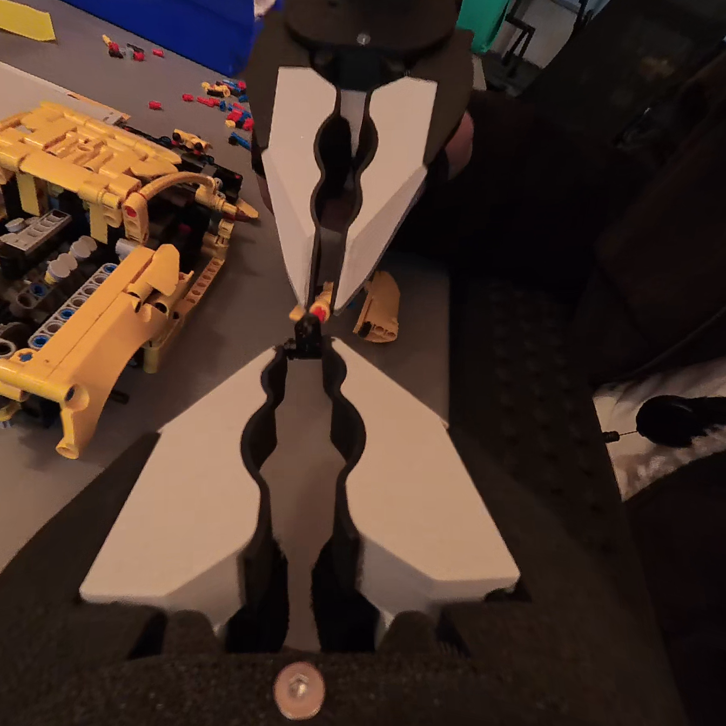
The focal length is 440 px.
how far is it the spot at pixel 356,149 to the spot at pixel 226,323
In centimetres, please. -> I get 11.3 centimetres.
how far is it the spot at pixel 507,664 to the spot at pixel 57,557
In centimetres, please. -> I get 6.7 centimetres.
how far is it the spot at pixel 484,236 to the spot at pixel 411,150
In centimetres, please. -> I get 18.2 centimetres.
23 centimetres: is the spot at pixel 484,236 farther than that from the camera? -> yes
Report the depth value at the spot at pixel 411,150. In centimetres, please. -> It's about 17.4 centimetres away.
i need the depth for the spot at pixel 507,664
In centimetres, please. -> Somewhere near 5.6 centimetres.
